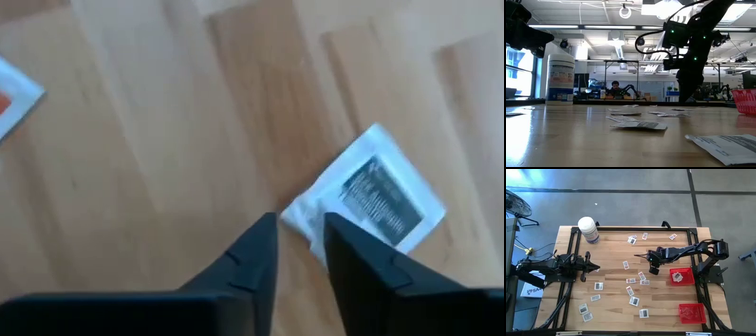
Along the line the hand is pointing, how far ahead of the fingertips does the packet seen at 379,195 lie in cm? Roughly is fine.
3 centimetres.
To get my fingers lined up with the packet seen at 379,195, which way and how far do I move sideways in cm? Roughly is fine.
Right by 4 centimetres.
